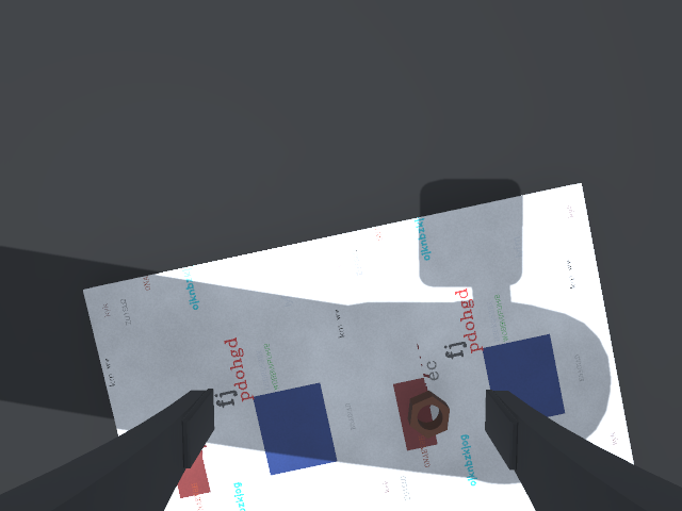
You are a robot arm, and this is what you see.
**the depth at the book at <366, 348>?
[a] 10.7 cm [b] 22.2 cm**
[b] 22.2 cm

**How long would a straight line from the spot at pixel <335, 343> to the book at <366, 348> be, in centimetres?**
1.4 cm

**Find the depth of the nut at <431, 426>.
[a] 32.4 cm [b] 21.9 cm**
[b] 21.9 cm

